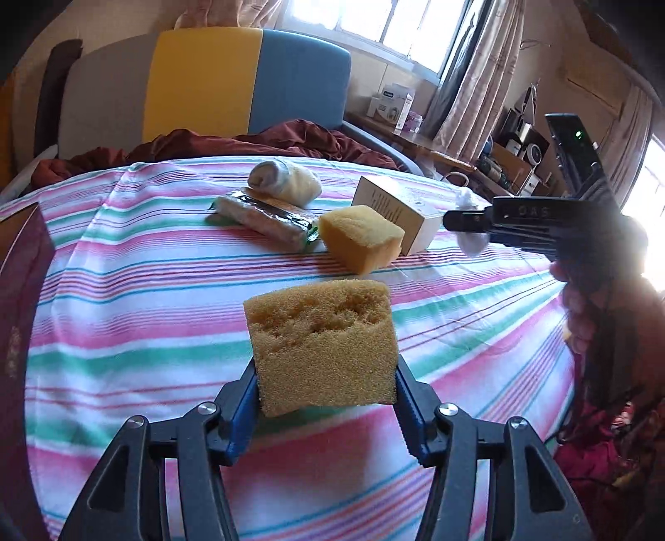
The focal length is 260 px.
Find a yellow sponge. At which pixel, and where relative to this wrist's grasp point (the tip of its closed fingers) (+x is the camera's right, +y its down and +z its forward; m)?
(322, 346), offset (-0.002, -0.012, -0.026)

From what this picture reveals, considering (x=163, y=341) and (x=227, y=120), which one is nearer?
(x=163, y=341)

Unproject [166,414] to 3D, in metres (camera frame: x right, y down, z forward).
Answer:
(-0.079, 0.061, 0.097)

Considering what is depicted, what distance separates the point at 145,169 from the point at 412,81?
155.4 centimetres

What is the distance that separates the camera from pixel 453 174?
0.955 m

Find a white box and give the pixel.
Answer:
[399,208]

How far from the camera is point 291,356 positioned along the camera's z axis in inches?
4.03

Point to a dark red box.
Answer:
(20, 291)

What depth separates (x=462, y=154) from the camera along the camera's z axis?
1364mm

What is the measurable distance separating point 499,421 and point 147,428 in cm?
21.3

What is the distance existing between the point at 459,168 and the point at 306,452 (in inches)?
52.01

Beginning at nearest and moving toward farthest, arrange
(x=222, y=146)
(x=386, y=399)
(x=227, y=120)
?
(x=386, y=399)
(x=222, y=146)
(x=227, y=120)

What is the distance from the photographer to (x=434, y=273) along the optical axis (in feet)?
0.843

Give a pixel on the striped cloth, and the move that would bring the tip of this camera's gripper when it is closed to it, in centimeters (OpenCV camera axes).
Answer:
(145, 333), offset (-10.8, -0.9, -0.8)

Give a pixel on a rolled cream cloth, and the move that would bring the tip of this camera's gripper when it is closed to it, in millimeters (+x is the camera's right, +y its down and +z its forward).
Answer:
[286, 183], offset (-38, -135, 93)

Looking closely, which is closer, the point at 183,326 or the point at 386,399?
the point at 386,399

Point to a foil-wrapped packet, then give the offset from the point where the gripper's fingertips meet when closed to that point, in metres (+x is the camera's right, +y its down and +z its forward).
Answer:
(266, 221), offset (-0.053, -0.095, 0.081)

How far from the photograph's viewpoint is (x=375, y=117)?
42.88 inches

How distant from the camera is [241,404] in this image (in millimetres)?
80

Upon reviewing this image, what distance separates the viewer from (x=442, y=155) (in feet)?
2.961

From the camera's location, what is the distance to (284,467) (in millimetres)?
98

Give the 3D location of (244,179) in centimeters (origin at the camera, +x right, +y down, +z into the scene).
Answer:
(-10.7, -14.4, 29.6)

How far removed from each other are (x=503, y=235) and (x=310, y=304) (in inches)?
7.66
